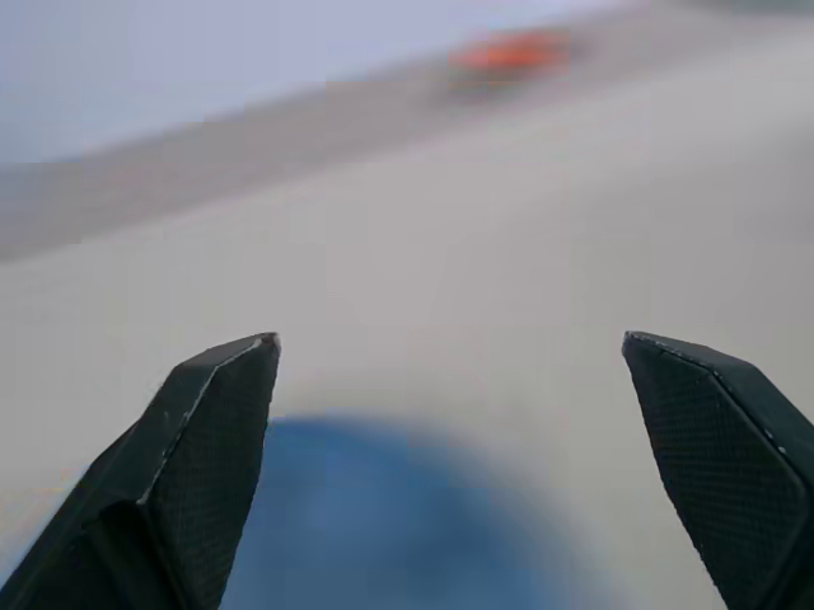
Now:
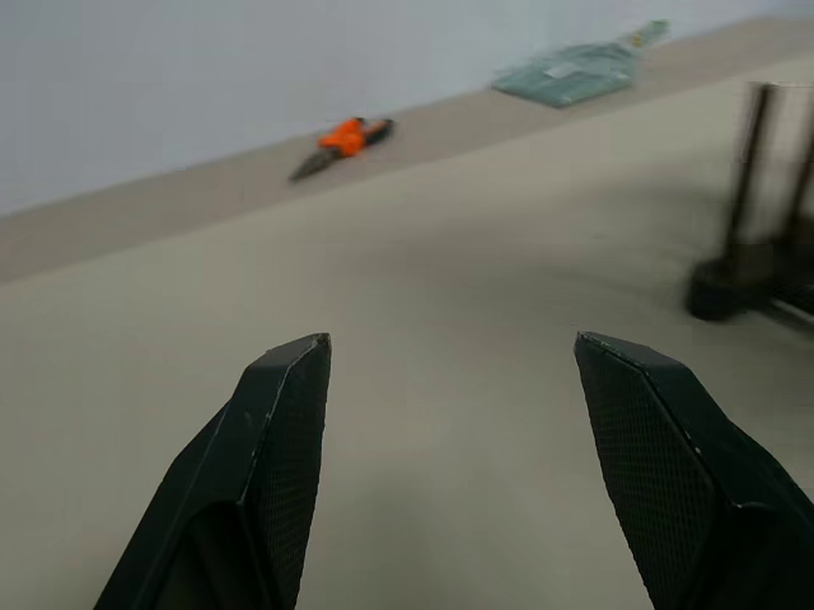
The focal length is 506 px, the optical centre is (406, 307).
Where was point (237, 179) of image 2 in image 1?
[374, 103]
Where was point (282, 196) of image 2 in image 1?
[430, 125]
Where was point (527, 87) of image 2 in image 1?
out of view
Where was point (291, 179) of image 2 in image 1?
[435, 106]
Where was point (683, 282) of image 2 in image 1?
out of view
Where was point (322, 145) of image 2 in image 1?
[463, 65]
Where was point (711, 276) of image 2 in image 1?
out of view
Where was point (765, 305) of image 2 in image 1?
out of view
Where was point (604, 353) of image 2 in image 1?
on the gripper
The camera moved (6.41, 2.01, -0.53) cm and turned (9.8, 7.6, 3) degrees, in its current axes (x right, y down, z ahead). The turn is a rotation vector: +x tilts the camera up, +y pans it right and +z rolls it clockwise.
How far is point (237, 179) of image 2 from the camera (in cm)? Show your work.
In image 1: (374, 103)
Lens distortion: small
With the camera's turn undone = (374, 103) rotated by (-9.8, -7.6, -3) degrees = (301, 199)
Disparity in x = 301 − 237 = 64 px
Pixels from centre = 301 − 406 = -105 px
Depth = (focal length × move right − pixels from centre × move ahead) / disparity = (506 × 6.41 − (-105) × (-0.53)) / 64 = (3243.46 − 55.65) / 64 = 3187.81 / 64 = 49.8 cm
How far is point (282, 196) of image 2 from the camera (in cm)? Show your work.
In image 1: (430, 125)
Lens distortion: small
With the camera's turn undone = (430, 125) rotated by (-9.8, -7.6, -3) degrees = (356, 218)
Disparity in x = 356 − 282 = 74 px
Pixels from centre = 356 − 406 = -50 px
Depth = (focal length × move right − pixels from centre × move ahead) / disparity = (506 × 6.41 − (-50) × (-0.53)) / 74 = (3243.46 − 26.5) / 74 = 3216.96 / 74 = 43.5 cm
